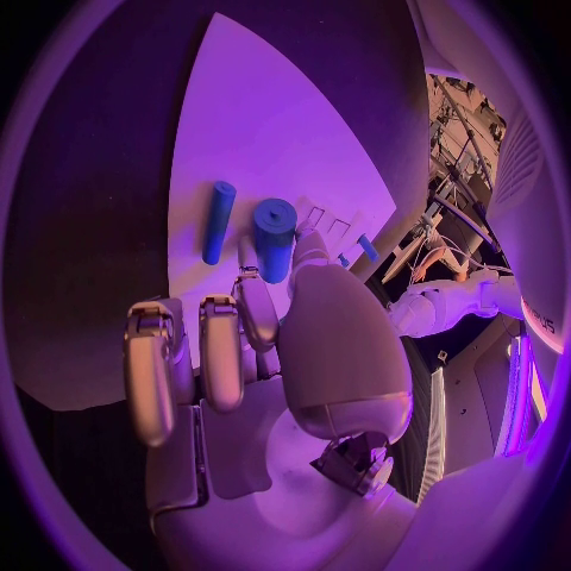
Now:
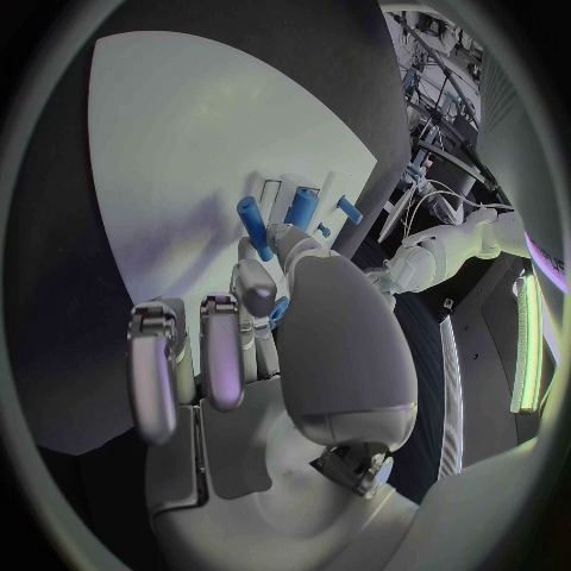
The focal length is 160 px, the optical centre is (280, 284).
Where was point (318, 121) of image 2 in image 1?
[359, 167]
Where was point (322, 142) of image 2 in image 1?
[359, 184]
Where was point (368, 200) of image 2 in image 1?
[382, 241]
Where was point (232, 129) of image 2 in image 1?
[299, 155]
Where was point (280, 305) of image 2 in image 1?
hidden
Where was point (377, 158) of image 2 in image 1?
[397, 206]
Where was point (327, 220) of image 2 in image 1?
[348, 253]
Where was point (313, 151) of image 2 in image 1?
[350, 191]
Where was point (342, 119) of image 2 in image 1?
[376, 168]
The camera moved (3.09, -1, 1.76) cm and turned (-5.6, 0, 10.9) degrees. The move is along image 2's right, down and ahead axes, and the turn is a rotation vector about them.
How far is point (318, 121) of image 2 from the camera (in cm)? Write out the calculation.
Match in image 1: (359, 167)
Lens distortion: too large to triangulate
Depth ~ 12.4 cm
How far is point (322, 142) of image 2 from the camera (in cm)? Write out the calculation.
Match in image 1: (359, 184)
Lens distortion: too large to triangulate
Depth ~ 14.5 cm
